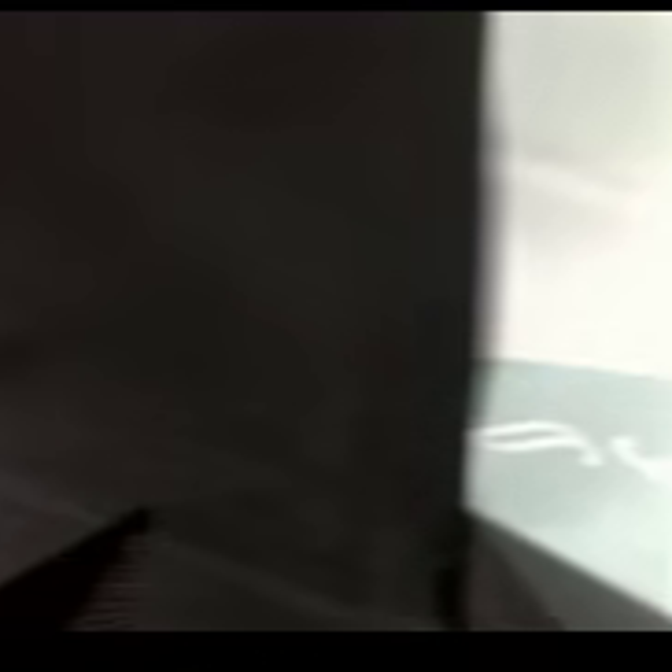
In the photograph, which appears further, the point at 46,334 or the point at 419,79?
the point at 46,334

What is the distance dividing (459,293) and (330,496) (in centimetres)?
7.0

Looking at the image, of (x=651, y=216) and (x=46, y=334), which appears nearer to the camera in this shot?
(x=651, y=216)

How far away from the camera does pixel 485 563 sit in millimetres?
173

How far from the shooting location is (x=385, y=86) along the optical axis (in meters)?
0.161

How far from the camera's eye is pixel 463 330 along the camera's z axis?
183mm

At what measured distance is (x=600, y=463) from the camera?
19.0 centimetres

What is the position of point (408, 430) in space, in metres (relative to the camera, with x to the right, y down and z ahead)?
(0.017, 0.022, 0.200)

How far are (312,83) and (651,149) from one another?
6.3 centimetres

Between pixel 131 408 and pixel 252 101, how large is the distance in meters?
0.094

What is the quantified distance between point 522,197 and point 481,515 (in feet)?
0.276

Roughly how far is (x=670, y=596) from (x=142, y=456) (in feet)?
0.458

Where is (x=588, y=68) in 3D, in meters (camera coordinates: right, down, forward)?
(0.042, -0.045, 0.145)

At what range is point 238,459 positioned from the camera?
222mm

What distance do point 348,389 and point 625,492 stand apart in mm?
66

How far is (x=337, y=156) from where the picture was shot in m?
0.172

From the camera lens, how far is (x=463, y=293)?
178mm

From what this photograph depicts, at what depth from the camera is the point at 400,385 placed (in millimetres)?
195

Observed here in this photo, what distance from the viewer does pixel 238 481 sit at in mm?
225

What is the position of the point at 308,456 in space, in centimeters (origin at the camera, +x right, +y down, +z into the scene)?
(-0.7, 3.1, 21.4)
